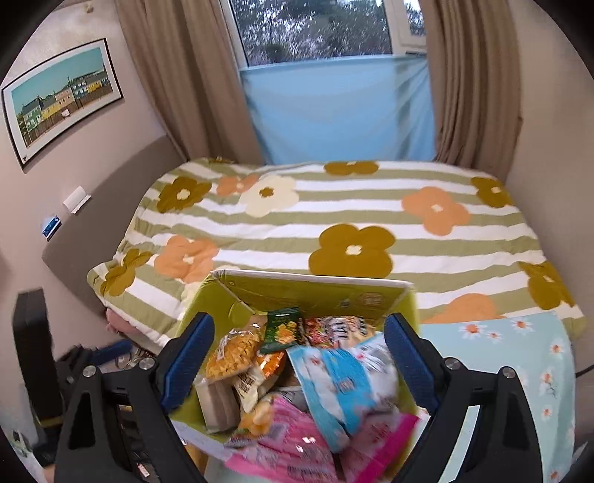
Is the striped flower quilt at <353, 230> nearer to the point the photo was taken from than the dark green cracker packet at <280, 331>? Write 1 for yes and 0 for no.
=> 0
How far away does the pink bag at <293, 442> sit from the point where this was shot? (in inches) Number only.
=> 6.4
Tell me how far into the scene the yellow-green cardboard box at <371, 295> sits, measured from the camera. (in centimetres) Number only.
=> 29.4
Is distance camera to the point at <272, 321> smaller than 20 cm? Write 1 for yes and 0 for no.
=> 0
